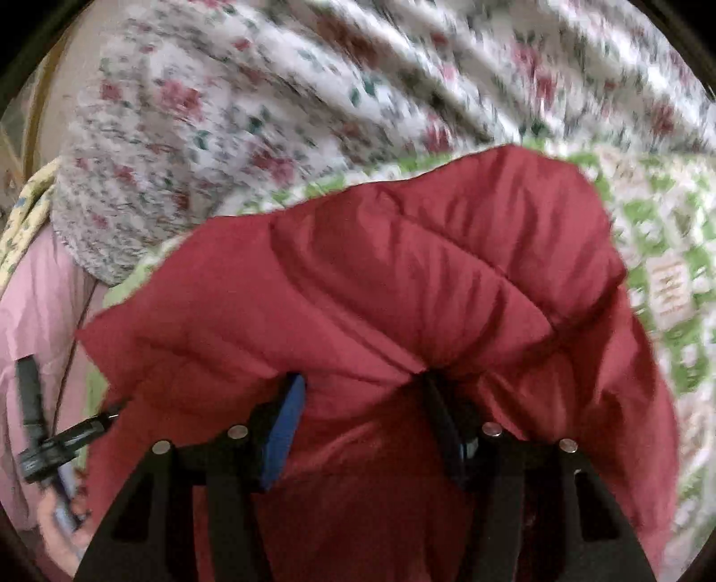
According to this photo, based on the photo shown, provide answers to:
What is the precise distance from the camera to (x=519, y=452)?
60 millimetres

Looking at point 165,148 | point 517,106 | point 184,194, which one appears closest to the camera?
point 517,106

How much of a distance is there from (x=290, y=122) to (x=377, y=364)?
185 mm

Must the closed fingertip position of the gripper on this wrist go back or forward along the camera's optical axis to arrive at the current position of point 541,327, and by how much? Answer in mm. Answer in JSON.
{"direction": "back", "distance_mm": 32}

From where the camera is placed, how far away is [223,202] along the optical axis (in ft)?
0.789

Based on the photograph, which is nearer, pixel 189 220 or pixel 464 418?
pixel 464 418

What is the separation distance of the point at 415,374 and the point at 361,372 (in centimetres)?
2.3

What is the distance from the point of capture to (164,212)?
0.257 m

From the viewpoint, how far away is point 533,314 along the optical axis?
9.7 cm

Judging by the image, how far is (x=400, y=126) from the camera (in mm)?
166

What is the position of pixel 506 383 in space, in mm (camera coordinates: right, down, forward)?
(55, 30, 93)

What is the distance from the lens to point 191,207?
0.246 meters

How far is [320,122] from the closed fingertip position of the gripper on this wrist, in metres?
0.181

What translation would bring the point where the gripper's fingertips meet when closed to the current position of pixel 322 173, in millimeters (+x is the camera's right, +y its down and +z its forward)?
(-34, -144, 76)

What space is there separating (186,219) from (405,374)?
0.304 meters

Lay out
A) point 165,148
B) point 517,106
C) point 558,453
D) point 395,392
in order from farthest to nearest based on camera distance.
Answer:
point 165,148
point 517,106
point 395,392
point 558,453

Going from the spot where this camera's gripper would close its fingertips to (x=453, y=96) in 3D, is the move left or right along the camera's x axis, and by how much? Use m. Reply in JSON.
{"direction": "right", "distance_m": 0.062}

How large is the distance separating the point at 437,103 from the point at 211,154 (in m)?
0.188

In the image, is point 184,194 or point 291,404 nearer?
point 291,404

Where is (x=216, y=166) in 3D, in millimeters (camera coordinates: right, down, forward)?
(-130, -123, 197)

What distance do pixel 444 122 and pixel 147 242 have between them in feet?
1.344

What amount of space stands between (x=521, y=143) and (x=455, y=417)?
19.4cm

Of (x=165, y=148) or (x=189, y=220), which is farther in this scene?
(x=189, y=220)

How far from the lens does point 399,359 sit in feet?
0.365

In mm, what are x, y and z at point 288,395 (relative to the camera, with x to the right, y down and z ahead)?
(-27, 33, 94)

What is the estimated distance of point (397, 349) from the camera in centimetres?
11.2

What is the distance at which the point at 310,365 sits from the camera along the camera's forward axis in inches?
4.42
